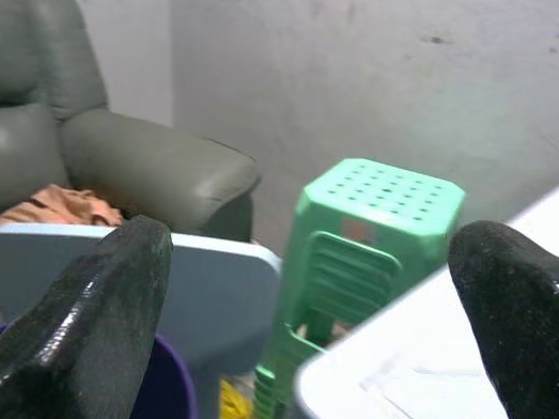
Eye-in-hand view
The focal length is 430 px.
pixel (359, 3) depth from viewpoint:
100.2 centimeters
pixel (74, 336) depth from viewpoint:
6.0 centimeters
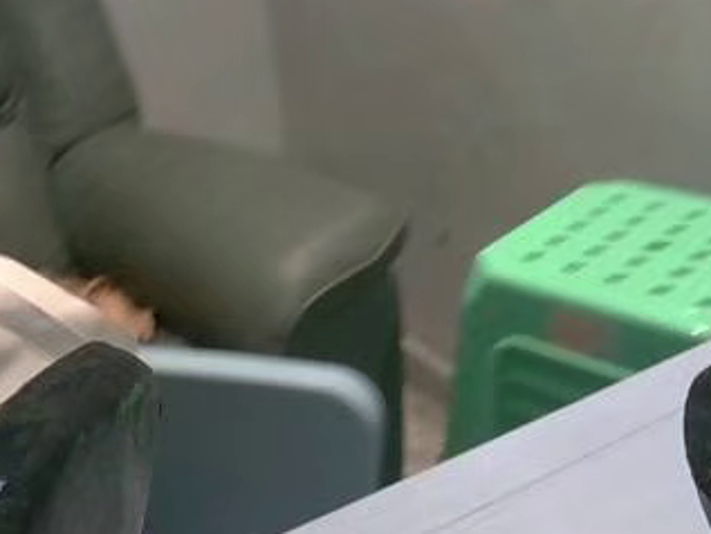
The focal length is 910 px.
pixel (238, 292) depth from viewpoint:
91.6 centimeters
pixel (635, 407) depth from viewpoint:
33.9 centimeters
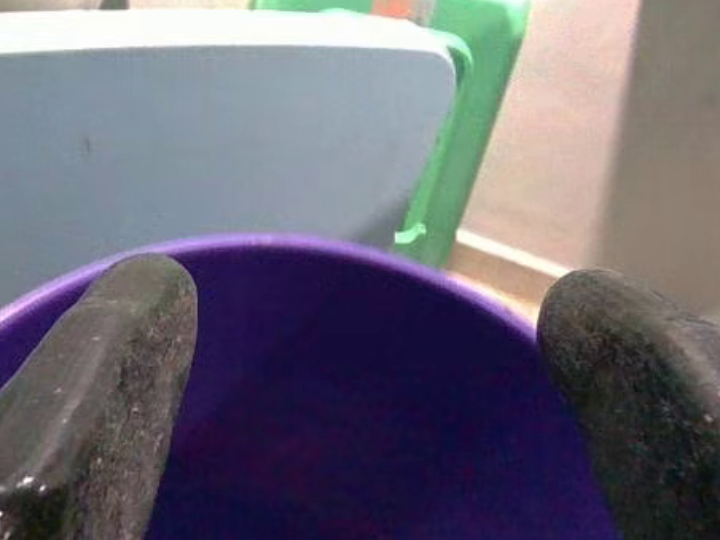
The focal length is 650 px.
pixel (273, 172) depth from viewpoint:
36.7 centimeters
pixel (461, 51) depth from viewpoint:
68.2 centimeters
